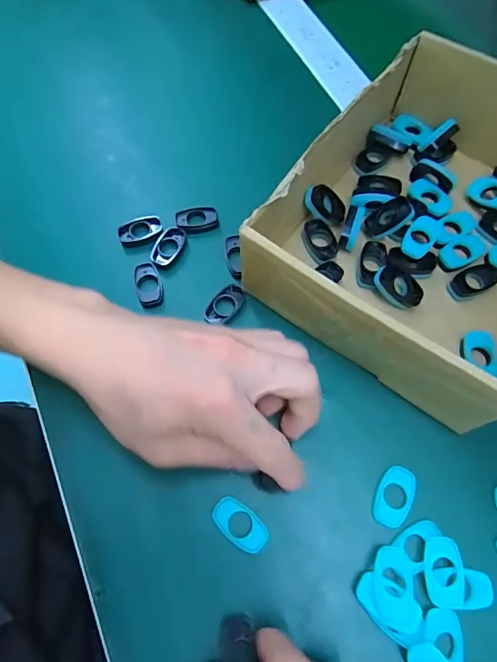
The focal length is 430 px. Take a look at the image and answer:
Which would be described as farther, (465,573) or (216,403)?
(465,573)

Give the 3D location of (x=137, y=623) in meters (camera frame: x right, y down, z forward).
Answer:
(-0.058, 0.152, 0.226)

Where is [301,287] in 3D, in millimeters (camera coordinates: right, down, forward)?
(29, -24, 237)

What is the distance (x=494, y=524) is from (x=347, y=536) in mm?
82

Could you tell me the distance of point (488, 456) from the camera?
0.253 m

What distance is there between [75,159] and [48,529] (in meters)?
0.572

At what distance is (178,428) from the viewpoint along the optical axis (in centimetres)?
20.0

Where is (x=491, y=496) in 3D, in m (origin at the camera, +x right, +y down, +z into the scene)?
(0.138, 0.094, 0.246)

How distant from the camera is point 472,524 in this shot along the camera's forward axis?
0.242m

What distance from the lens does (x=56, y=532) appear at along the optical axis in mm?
320

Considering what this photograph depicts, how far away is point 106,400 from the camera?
0.205 m

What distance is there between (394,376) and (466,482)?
0.238 ft

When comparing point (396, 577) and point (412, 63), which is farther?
point (412, 63)

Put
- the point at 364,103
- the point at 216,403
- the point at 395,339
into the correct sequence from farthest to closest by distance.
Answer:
the point at 364,103
the point at 395,339
the point at 216,403

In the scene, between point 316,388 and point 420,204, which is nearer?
point 316,388

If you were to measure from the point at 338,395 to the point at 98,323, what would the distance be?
0.151m

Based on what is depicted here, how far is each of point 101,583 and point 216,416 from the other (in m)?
0.122

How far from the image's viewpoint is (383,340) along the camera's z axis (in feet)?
0.734

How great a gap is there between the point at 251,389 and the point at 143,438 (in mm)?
56

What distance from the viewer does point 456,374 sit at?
0.208 metres

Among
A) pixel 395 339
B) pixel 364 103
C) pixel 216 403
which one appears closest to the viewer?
pixel 216 403

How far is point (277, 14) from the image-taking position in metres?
0.424

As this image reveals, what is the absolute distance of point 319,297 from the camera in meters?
0.234
